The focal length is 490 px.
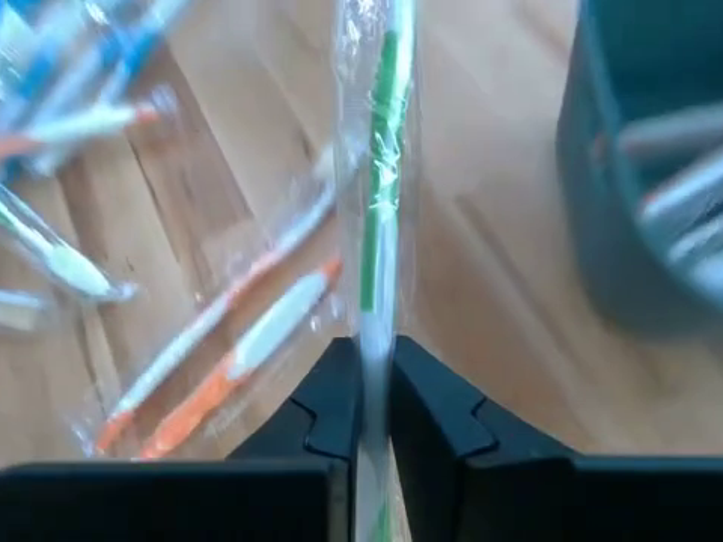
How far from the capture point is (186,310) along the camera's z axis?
22.3cm

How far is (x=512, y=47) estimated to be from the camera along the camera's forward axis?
26.6cm

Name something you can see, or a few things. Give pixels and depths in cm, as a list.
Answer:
- brush (383, 136): 10.1 cm

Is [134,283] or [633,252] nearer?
[633,252]

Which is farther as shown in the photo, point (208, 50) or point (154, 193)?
point (208, 50)

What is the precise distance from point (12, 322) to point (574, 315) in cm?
25.5

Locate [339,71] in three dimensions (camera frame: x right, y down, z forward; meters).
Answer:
(-0.012, -0.109, 0.266)

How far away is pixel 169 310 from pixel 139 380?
34 millimetres

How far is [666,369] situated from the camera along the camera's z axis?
0.199 m

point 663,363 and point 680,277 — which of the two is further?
point 663,363

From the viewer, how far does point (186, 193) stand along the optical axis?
24.8 centimetres

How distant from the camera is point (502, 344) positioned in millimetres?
207

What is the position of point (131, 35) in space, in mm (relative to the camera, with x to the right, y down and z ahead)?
(-139, -143, 285)

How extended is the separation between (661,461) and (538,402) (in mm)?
171

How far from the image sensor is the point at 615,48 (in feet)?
0.690

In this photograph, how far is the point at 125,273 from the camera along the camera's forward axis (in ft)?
0.765

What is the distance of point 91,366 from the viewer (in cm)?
21.6

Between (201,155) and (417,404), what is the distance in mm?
220
